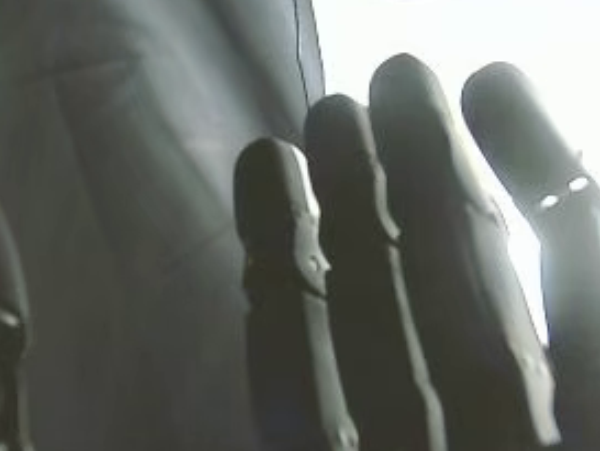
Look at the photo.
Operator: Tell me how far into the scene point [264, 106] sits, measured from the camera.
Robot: Depth: 74.0 centimeters.
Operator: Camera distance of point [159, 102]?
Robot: That's 70.0 centimeters.
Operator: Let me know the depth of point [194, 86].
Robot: That's 71.1 centimeters.
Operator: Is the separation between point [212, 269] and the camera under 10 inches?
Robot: No.
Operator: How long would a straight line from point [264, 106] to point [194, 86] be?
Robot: Roughly 7.8 centimeters.
